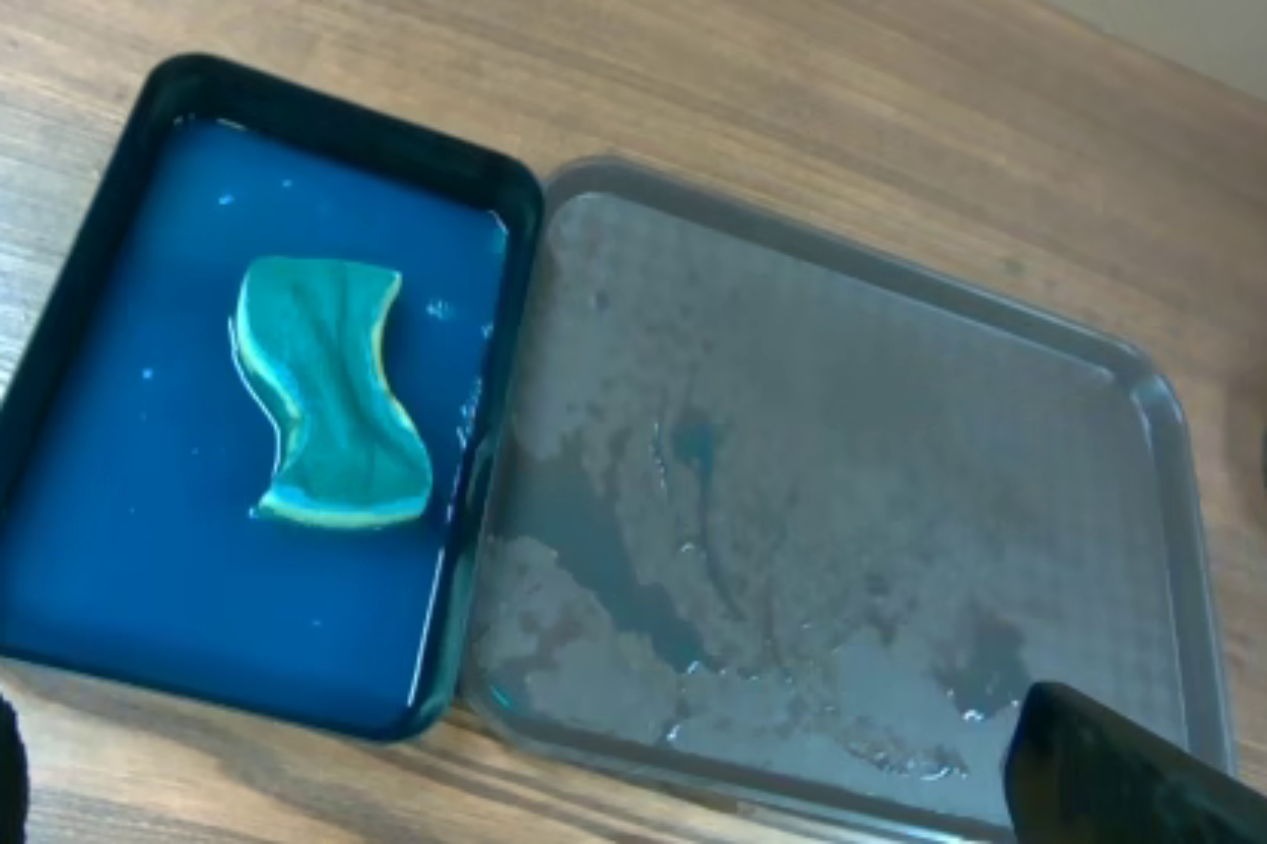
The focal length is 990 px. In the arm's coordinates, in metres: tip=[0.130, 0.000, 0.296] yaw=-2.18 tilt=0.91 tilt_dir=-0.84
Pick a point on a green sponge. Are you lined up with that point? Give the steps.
Green sponge: pixel (351, 467)
Where the gripper would land, going straight down: (276, 804)
Error right in the image ≈ 0.015 m
Error up in the image ≈ 0.126 m
Image right, in the arm's axes = (cos(yaw), sin(yaw)) = (cos(-2.18), sin(-2.18)) = (-0.572, -0.820)
Image up, in the arm's axes = (-sin(yaw), cos(yaw)) = (0.820, -0.572)
Move = error right × image right + error up × image up = 0.015 × (-0.572, -0.820) + 0.126 × (0.820, -0.572) = (0.095, -0.084) m
New position = tip + move = (0.130, 0.000) + (0.095, -0.084) = (0.225, -0.084) m
Length of the move = √(0.095² + (-0.084)²) = 0.127 m
Lined up (within 0.02 m)? 0.127 ≥ 0.02, so no
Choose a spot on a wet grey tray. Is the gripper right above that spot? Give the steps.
Wet grey tray: pixel (845, 525)
Where the gripper would land, going straight down: (276, 804)
Error right in the image ≈ 0.261 m
Error up in the image ≈ 0.133 m
Image right, in the arm's axes = (cos(yaw), sin(yaw)) = (cos(-2.18), sin(-2.18)) = (-0.572, -0.820)
Image up, in the arm's axes = (-sin(yaw), cos(yaw)) = (0.820, -0.572)
Move = error right × image right + error up × image up = 0.261 × (-0.572, -0.820) + 0.133 × (0.820, -0.572) = (-0.040, -0.290) m
New position = tip + move = (0.130, 0.000) + (-0.040, -0.290) = (0.090, -0.290) m
Length of the move = √((-0.040)² + (-0.290)²) = 0.293 m
Lined up (within 0.02 m)? 0.293 ≥ 0.02, so no
